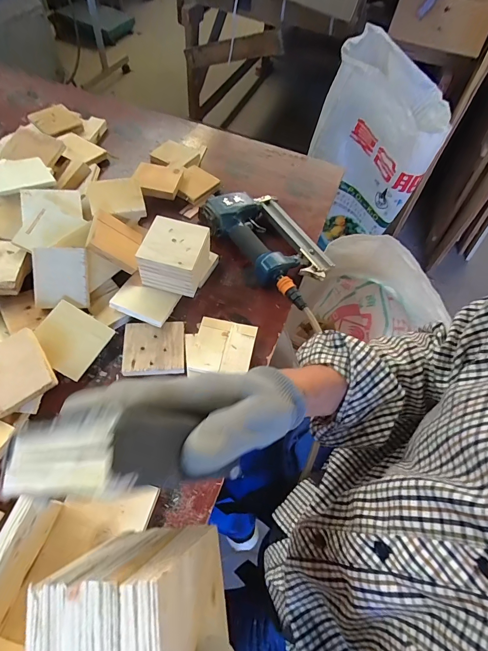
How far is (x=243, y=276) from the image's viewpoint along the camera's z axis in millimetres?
656

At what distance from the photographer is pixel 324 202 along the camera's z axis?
75.8 centimetres

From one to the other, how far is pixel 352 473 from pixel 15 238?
22.95 inches

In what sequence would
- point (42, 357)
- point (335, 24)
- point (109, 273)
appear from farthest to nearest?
1. point (335, 24)
2. point (109, 273)
3. point (42, 357)

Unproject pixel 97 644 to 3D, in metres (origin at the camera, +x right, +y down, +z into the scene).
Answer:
(-0.072, 0.156, 0.174)

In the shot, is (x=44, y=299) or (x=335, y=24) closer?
(x=44, y=299)

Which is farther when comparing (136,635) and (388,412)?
(388,412)

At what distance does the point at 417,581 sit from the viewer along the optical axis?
23.7 centimetres

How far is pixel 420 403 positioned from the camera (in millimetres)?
365

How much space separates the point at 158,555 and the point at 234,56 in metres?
1.604

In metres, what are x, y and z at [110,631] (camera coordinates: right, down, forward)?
(-0.065, 0.149, 0.173)

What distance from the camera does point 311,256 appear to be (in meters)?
0.644

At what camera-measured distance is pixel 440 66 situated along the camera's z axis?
1180 millimetres

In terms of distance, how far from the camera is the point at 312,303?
3.525 ft

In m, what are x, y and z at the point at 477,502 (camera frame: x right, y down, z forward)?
(0.135, 0.102, 0.206)

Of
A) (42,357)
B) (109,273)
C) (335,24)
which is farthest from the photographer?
(335,24)

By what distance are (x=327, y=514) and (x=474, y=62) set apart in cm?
153.8

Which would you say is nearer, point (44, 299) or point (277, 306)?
point (44, 299)

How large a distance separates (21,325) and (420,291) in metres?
0.709

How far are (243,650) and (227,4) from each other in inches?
64.96

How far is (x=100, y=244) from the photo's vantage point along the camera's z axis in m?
0.553

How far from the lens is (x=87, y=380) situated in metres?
0.521

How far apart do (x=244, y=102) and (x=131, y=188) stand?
218.9 cm
